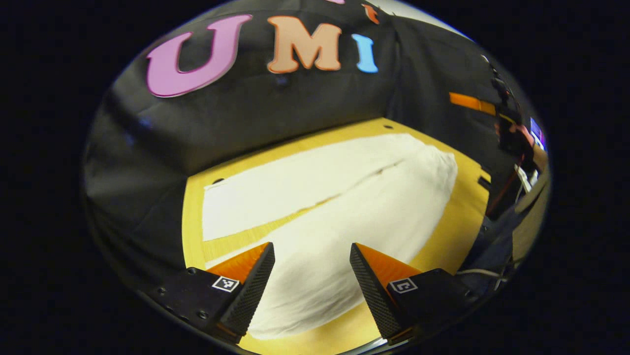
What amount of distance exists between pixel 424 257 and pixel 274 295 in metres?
0.285

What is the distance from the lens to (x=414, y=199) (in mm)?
345

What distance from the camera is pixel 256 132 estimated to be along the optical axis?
477 millimetres

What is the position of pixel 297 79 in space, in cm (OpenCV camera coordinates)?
(-5.6, -36.1, 40.0)

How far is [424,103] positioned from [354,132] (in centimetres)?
66.5

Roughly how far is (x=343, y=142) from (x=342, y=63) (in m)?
0.362

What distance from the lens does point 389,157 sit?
50.2 cm

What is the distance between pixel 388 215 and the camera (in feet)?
1.024

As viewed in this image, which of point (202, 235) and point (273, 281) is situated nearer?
point (273, 281)

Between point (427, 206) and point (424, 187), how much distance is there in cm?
8.0

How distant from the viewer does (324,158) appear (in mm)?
498

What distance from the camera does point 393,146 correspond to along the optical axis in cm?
57.1

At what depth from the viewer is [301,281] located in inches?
8.32

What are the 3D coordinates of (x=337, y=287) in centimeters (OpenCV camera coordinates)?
(3.8, 20.0, 20.0)

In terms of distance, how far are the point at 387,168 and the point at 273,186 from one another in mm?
345

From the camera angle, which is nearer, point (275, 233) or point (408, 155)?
point (275, 233)

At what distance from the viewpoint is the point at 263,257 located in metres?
0.105

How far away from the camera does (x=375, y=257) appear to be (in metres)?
0.106

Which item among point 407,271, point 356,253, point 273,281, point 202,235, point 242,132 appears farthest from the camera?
point 242,132

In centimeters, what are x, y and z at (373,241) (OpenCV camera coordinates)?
(11.2, 13.2, 26.5)

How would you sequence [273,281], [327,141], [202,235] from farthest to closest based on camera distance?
[327,141] > [202,235] > [273,281]

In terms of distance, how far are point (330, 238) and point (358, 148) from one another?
0.397m

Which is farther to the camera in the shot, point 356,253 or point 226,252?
point 226,252
